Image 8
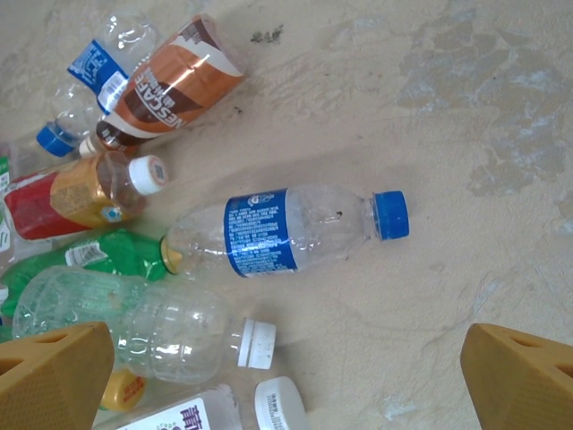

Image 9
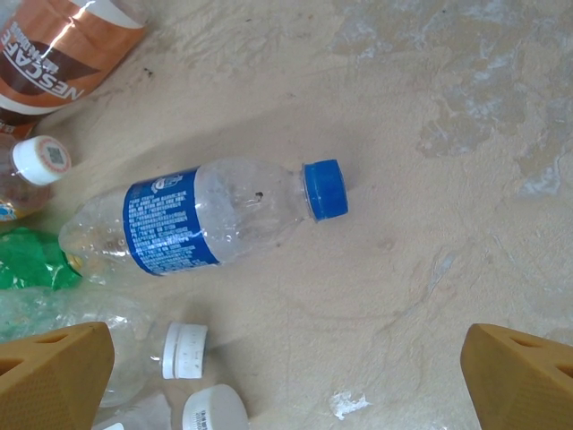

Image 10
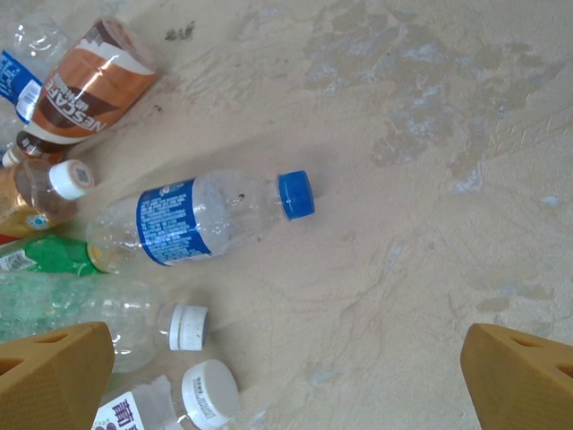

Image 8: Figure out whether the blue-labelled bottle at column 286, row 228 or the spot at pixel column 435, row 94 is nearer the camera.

blue-labelled bottle at column 286, row 228

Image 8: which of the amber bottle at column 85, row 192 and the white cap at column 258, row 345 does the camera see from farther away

amber bottle

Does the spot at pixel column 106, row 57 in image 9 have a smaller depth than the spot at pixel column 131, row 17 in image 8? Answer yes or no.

Yes.

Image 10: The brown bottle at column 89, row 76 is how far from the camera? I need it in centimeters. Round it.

27

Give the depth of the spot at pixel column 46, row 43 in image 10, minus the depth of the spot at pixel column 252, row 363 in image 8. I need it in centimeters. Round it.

8

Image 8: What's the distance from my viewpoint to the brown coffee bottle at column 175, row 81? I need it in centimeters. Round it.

27

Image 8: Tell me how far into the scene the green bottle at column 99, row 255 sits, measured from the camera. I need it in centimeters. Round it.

27

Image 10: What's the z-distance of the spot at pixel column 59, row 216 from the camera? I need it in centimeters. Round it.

29

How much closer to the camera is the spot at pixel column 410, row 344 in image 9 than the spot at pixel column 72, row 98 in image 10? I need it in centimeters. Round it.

8

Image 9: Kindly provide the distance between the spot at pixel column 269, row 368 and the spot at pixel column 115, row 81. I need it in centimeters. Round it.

23

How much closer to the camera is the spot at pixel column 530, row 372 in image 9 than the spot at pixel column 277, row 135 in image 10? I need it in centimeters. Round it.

21

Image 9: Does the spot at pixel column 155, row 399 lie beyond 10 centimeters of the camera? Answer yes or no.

Yes.

